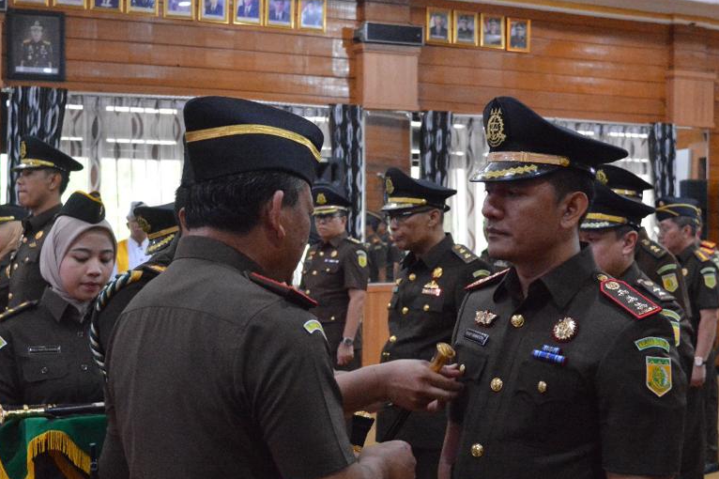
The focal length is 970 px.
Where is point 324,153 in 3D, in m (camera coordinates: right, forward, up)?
(-0.34, 9.39, 0.83)

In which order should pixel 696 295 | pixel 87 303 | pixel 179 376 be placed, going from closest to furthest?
pixel 179 376, pixel 87 303, pixel 696 295

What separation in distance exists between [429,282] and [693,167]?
27.1ft

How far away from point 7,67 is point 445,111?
167 inches

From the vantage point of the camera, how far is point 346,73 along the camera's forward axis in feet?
31.9

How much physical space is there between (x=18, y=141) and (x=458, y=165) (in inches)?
170

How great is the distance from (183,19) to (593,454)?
25.9 feet

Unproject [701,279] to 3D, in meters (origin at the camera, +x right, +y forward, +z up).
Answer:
(2.09, 5.87, -0.24)

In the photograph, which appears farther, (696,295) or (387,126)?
(387,126)

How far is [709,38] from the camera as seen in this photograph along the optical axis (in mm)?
11528

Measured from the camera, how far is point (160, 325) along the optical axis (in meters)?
1.54

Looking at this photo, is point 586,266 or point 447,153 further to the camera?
point 447,153

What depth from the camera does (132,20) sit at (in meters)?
8.87

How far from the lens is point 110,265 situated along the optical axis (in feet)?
9.61

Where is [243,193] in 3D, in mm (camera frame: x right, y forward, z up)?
(-191, 1594, 76)

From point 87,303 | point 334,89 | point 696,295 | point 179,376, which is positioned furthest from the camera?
point 334,89

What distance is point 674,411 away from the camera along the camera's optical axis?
6.04 feet

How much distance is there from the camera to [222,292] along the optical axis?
1511mm

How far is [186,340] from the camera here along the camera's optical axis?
1.50 m

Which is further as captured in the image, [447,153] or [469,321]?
[447,153]

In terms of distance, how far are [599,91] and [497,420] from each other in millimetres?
9589

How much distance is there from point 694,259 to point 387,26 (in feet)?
15.1

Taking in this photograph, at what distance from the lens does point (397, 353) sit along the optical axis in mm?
4305
